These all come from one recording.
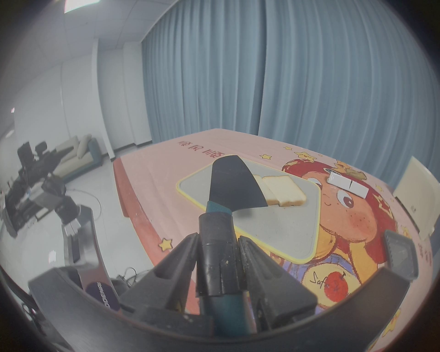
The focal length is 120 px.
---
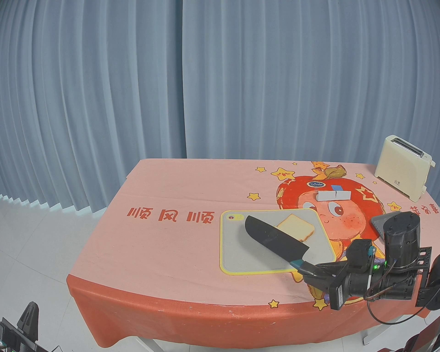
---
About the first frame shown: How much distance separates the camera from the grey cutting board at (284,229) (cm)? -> 14.7 centimetres.
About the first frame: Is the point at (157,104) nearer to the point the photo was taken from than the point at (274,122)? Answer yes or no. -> No.
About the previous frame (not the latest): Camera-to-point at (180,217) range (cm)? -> 16.9 centimetres.
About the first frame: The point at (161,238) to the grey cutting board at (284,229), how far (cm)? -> 17.0 centimetres.
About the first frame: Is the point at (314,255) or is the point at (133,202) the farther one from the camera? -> The point at (133,202).
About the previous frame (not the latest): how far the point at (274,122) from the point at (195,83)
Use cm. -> 106.4 centimetres.
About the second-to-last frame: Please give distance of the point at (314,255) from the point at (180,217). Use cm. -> 19.3 centimetres.
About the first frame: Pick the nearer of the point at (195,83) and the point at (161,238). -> The point at (161,238).
